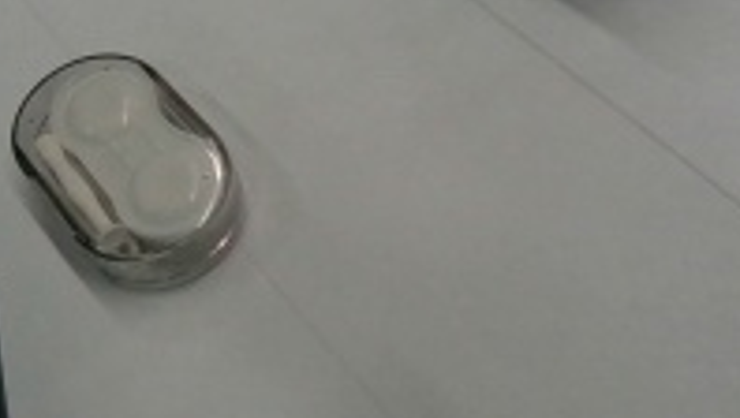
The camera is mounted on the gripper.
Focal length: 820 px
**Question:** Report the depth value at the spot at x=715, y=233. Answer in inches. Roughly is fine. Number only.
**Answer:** 7

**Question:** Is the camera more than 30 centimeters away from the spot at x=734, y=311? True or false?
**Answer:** False.

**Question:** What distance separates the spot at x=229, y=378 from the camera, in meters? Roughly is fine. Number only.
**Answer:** 0.18

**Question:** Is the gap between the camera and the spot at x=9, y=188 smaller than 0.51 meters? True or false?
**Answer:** True.

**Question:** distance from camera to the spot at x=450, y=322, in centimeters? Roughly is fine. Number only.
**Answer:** 18

